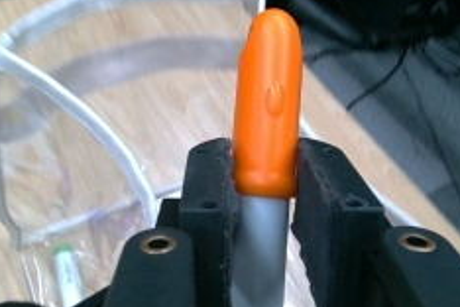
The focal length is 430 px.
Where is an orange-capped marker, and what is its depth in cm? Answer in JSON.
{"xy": [266, 111], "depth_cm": 10.7}
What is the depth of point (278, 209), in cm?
10.1
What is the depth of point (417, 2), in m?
1.72
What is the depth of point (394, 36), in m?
1.73
